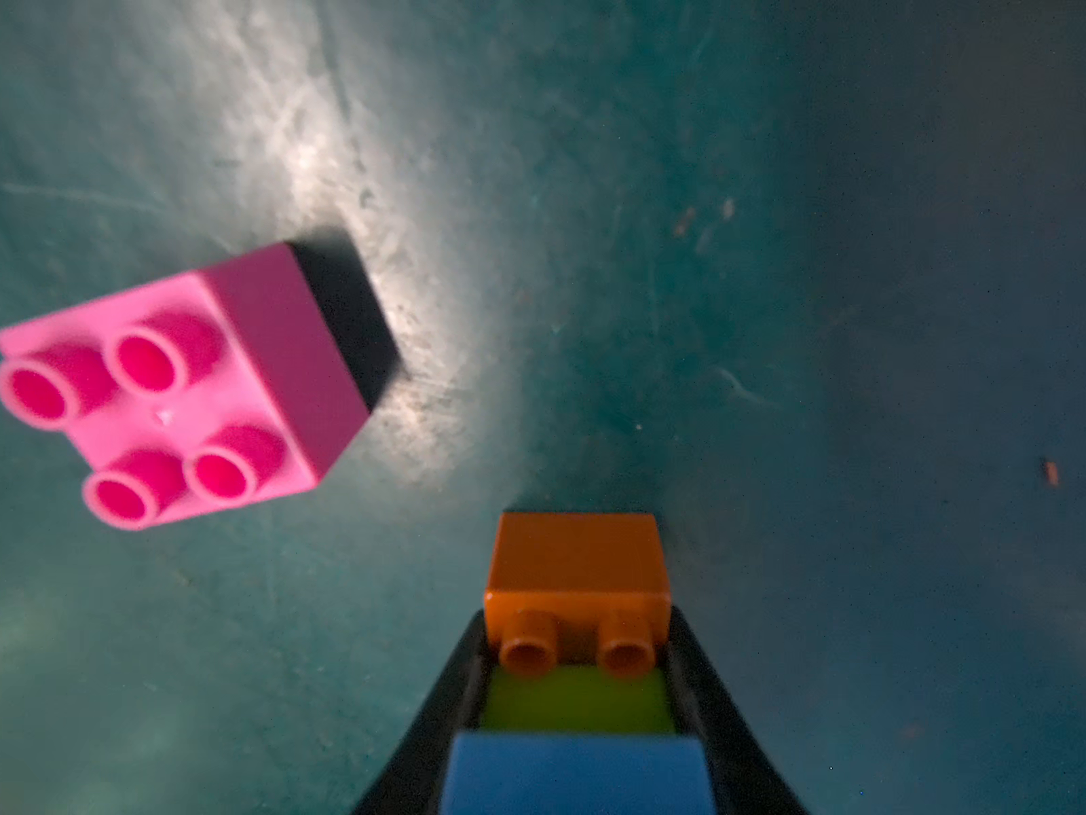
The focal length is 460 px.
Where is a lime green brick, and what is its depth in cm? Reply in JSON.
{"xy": [577, 702], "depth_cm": 7.1}
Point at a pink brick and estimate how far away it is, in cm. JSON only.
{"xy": [197, 381], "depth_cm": 5.9}
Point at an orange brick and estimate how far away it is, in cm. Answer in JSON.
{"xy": [573, 565], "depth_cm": 7.9}
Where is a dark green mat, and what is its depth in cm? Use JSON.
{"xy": [901, 282], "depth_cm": 7.4}
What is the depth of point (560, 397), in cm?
8.3
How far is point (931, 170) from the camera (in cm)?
6.7
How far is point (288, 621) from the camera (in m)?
0.11
